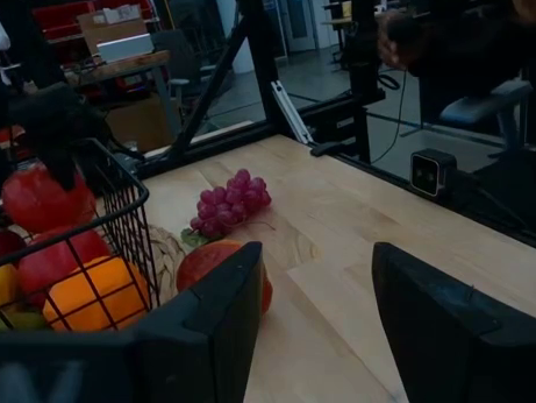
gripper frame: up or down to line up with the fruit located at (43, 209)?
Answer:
down
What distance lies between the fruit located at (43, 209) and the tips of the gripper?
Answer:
38.3 cm
